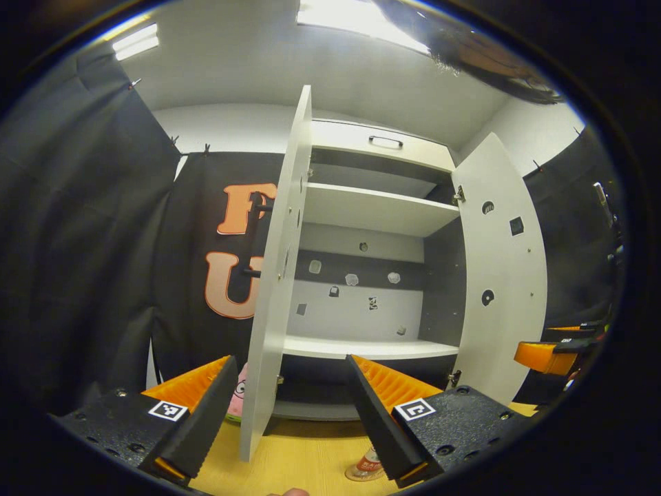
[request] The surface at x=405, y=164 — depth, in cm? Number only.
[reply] 62.2
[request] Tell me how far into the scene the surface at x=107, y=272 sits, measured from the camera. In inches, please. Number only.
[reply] 17.2
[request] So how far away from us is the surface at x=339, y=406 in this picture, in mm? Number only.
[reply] 453
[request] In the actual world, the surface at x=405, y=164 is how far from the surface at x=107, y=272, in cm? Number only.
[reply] 105.6
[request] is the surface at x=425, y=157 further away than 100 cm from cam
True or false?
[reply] false
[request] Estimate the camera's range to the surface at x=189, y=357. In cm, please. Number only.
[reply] 74.0
